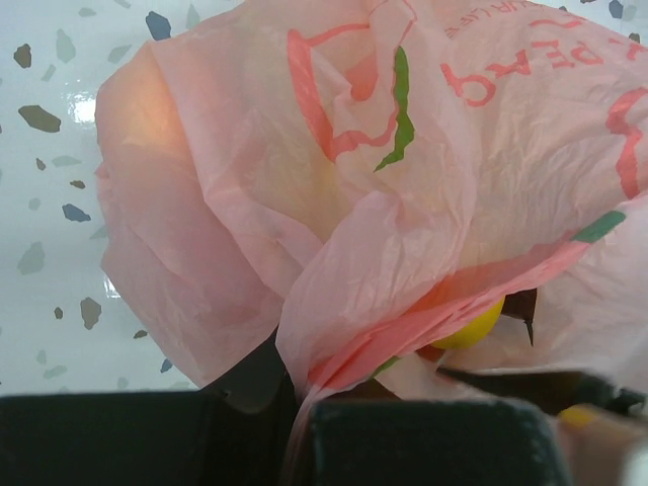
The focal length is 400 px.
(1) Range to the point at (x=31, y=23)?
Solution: 21.4 centimeters
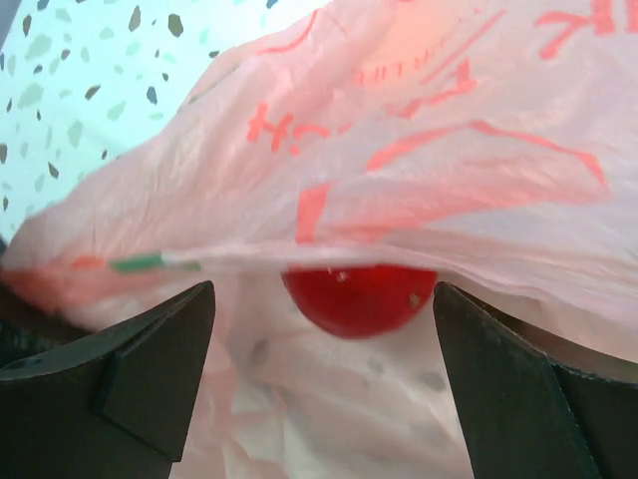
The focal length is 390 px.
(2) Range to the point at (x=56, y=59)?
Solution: 34.0 centimeters
